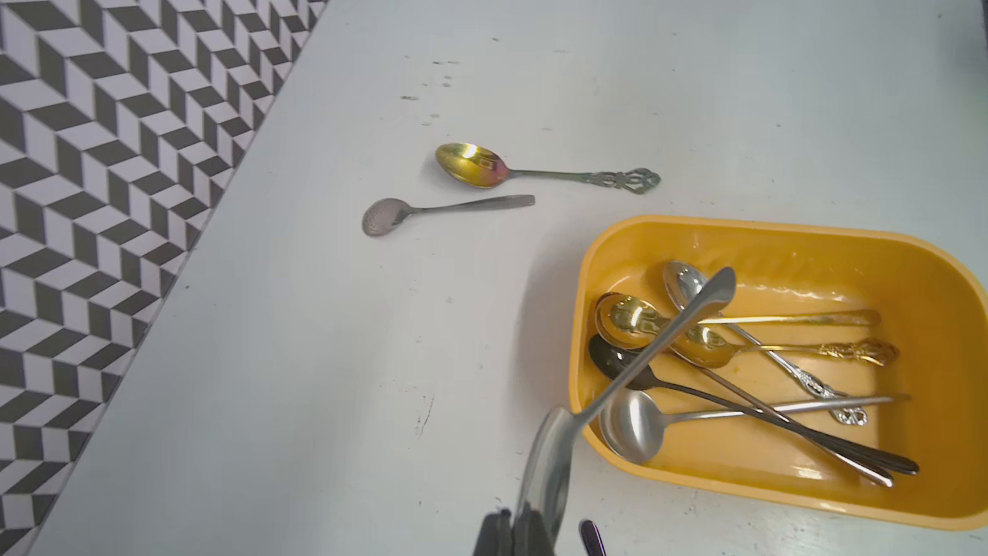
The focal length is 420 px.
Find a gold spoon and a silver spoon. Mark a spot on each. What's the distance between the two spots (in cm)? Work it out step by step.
Gold spoon: at (474, 164), depth ≈ 38.5 cm
Silver spoon: at (389, 212), depth ≈ 41.4 cm
Offset across the image ≈ 9.1 cm
Depth offset = 41.4 − 38.5 = 2.9 cm
Straight-line distance = √(offset across the image² + depth offset²) = √(9.1² + 2.9²) = 9.6 cm
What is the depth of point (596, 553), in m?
0.289
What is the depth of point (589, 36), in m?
0.464
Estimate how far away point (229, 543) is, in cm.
33.3
